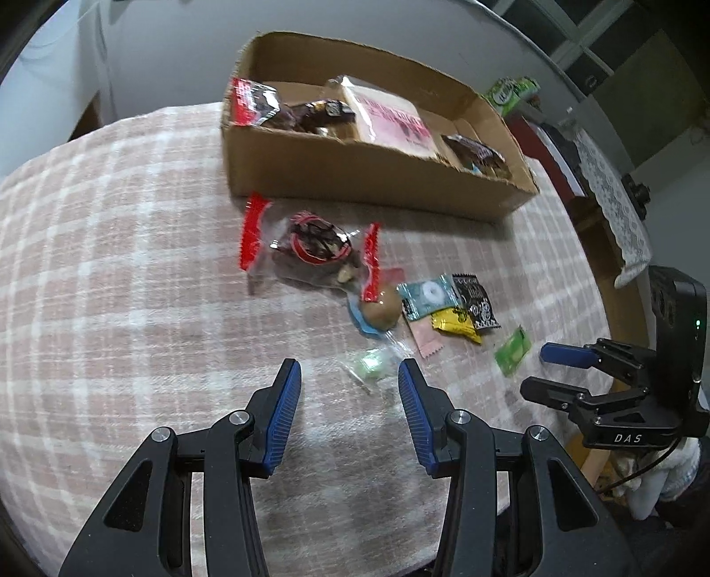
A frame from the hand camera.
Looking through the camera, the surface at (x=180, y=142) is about 16.5 centimetres away.
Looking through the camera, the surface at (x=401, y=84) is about 23.3 centimetres away.
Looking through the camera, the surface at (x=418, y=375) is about 10.6 centimetres away.
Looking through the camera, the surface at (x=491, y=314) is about 19.4 centimetres away.
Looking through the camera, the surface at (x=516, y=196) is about 19.0 centimetres away.
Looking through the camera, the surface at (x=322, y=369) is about 15.3 centimetres away.
